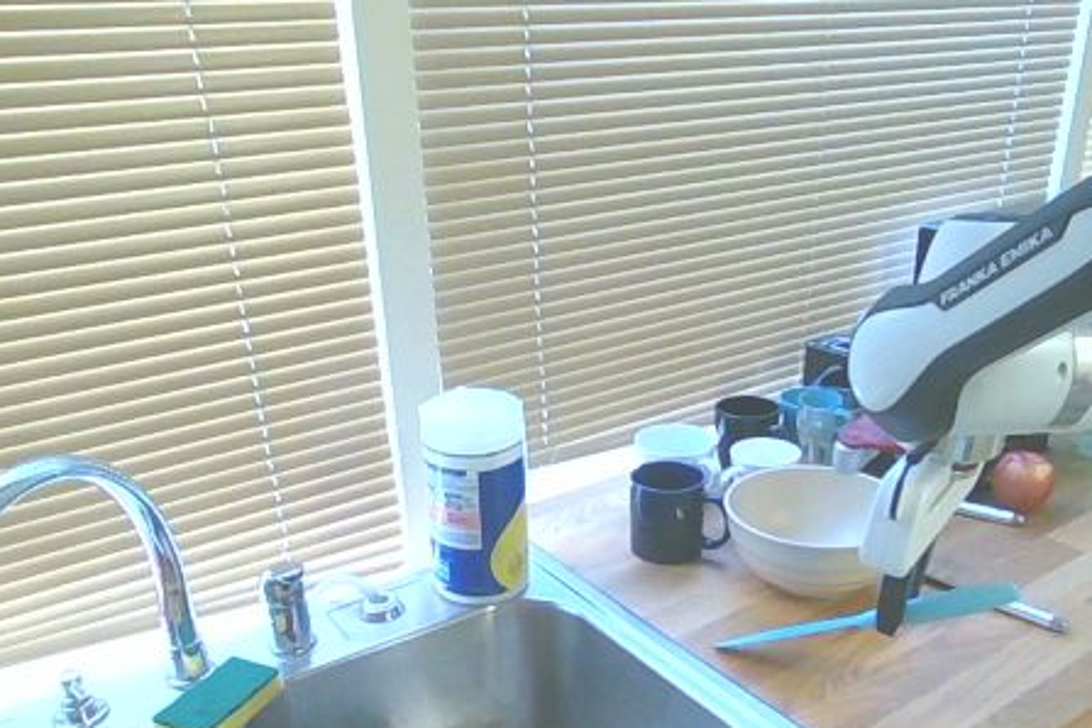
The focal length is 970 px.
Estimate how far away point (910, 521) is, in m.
0.70
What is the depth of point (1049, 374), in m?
0.59
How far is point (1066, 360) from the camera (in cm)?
59.2
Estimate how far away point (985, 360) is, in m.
0.55
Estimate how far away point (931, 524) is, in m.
0.75
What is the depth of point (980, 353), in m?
0.54
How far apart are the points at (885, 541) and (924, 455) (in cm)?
7.0
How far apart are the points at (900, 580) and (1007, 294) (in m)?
0.34
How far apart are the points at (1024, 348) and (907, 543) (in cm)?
21.1
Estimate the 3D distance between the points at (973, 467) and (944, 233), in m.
0.18
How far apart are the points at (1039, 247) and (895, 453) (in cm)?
29.1
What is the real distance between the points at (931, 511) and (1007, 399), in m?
0.16
